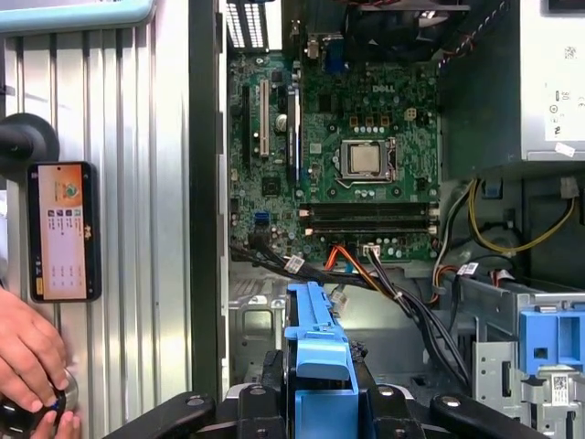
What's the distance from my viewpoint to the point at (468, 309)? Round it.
In this image, the depth of the point at (468, 309) is roughly 14in.
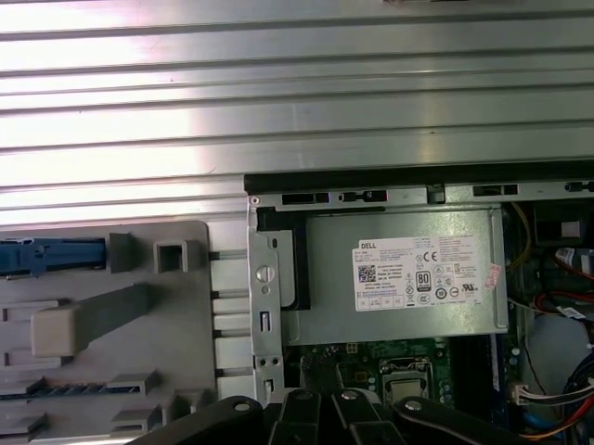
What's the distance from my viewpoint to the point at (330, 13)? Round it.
In this image, the depth of the point at (330, 13) is roughly 15in.
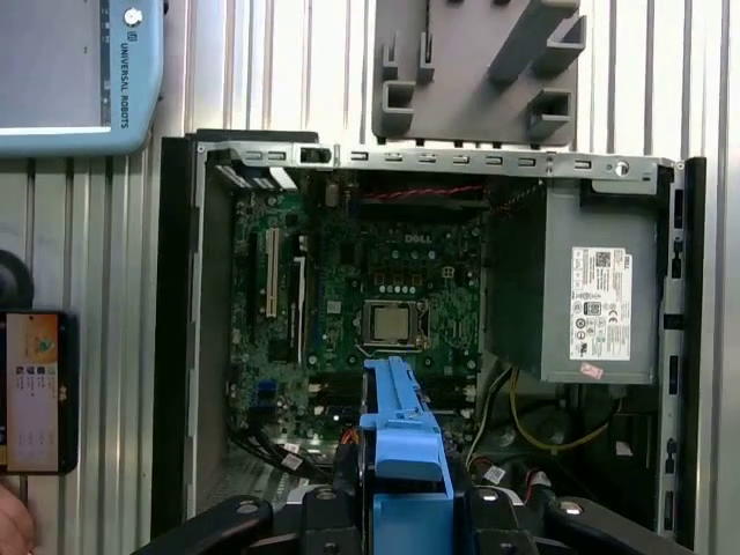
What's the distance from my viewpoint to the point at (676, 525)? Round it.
In this image, the depth of the point at (676, 525) is roughly 12in.
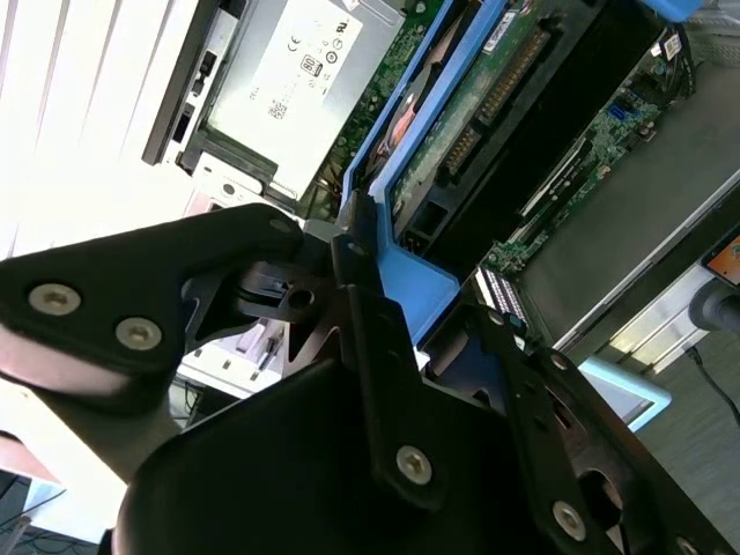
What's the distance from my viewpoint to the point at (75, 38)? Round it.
In this image, the depth of the point at (75, 38) is roughly 16in.
